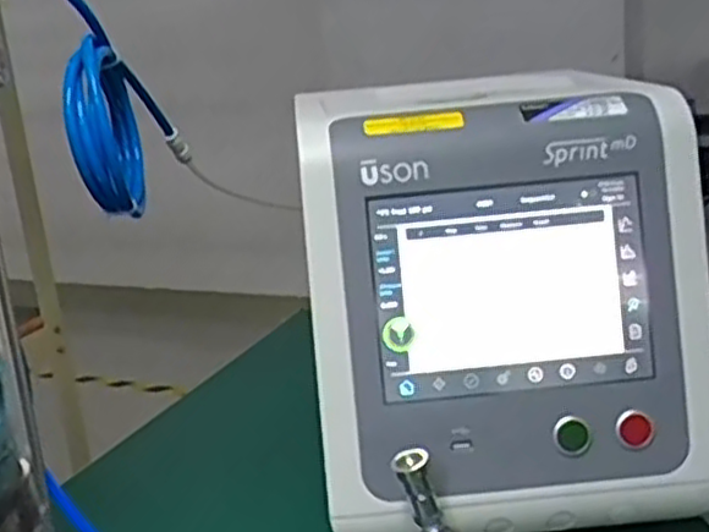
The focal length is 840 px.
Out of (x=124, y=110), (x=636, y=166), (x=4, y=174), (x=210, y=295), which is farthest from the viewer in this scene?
(x=210, y=295)

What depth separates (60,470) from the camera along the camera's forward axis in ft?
4.360

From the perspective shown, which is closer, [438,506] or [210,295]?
[438,506]

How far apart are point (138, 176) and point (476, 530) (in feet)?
1.212

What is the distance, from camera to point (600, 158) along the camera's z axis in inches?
20.81

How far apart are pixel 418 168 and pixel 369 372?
0.436 feet

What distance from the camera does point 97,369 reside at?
2.646 m

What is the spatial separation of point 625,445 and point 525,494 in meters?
0.070

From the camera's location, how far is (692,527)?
55.9 centimetres

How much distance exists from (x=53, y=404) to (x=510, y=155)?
38.70 inches

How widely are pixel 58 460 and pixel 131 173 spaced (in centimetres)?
79.8

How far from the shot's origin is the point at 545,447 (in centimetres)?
54.0

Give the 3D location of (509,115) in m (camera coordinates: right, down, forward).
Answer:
(0.100, -0.097, 0.544)

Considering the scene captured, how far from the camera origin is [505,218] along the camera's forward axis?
1.745ft

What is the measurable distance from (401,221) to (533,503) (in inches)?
7.76

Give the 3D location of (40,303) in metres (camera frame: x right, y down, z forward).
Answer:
(-0.481, 0.058, 1.279)

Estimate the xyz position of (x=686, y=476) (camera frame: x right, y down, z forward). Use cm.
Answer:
(20.6, 13.0, 53.5)

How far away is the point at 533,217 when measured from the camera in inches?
20.86

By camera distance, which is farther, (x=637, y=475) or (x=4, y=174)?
(x=4, y=174)

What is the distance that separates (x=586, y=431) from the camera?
535 mm

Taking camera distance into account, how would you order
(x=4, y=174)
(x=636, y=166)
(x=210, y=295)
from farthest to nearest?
(x=210, y=295), (x=4, y=174), (x=636, y=166)

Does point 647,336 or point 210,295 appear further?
point 210,295

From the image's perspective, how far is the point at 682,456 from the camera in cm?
53.5
